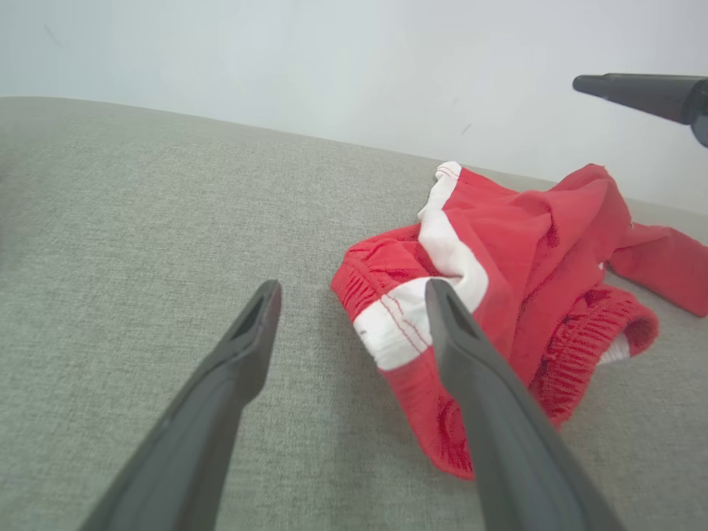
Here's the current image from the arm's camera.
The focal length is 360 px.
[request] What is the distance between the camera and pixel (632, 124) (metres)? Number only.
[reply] 0.587
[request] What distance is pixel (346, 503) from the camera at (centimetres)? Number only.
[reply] 12.8
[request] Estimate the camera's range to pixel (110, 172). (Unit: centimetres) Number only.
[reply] 24.3
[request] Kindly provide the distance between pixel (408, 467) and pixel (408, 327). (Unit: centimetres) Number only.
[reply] 6.2
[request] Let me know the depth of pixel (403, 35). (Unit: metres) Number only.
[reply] 0.492
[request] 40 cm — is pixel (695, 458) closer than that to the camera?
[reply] Yes
